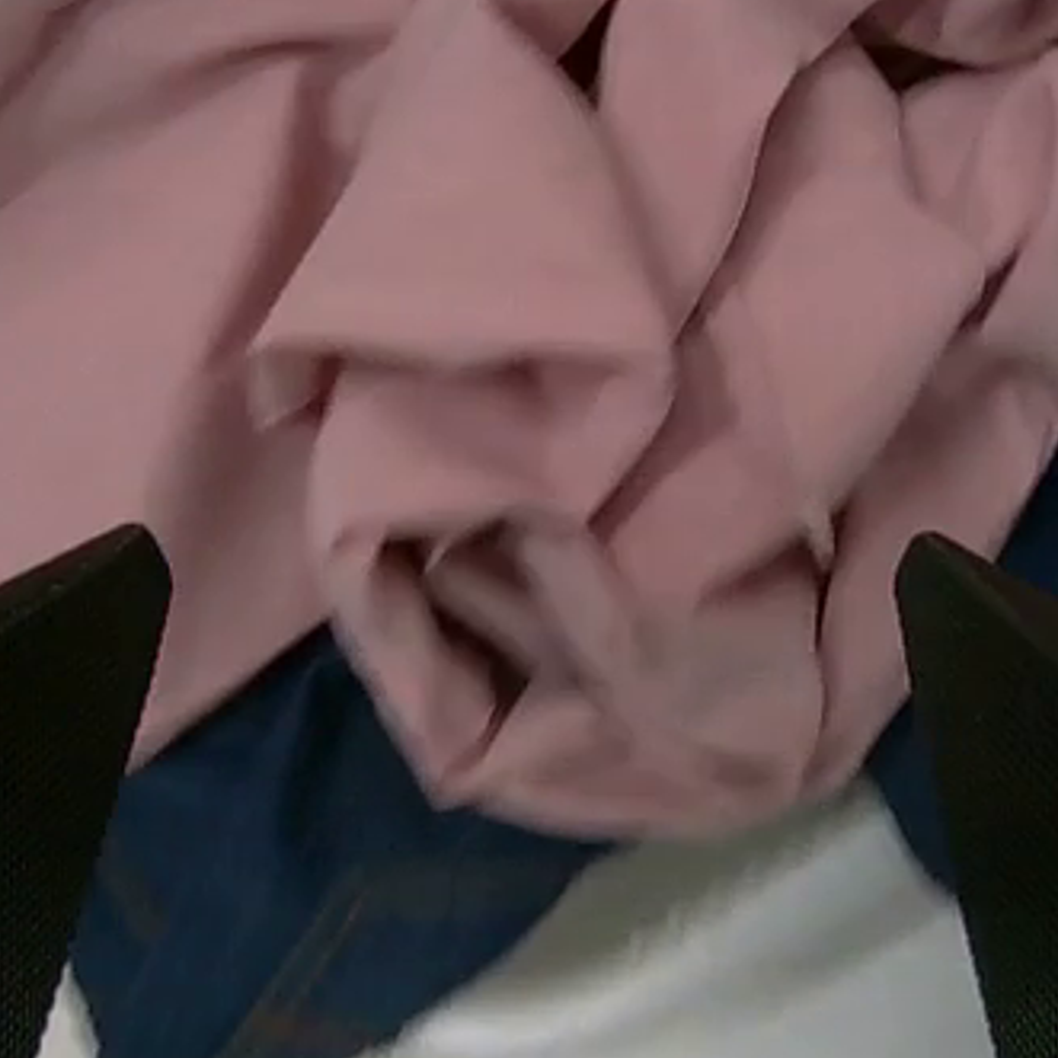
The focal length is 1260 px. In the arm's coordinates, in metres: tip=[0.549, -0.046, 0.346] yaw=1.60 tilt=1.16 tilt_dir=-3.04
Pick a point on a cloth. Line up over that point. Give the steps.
Cloth: pixel (218, 218)
Going straight down, the gripper lands at: (633, 636)
Error right in the image ≈ -0.111 m
Error up in the image ≈ 0.110 m
Image right, in the arm's axes = (cos(yaw), sin(yaw)) = (cos(1.60), sin(1.60)) = (-0.029, 1.000)
Image up, in the arm's axes = (-sin(yaw), cos(yaw)) = (-1.000, -0.029)
Move = error right × image right + error up × image up = -0.111 × (-0.029, 1.000) + 0.110 × (-1.000, -0.029) = (-0.107, -0.114) m
New position = tip + move = (0.549, -0.046) + (-0.107, -0.114) = (0.442, -0.160) m
Distance to move = √((-0.107)² + (-0.114)²) = 0.156 m
Lined up before moving (within 0.02 m)? 0.156 ≥ 0.02, so no
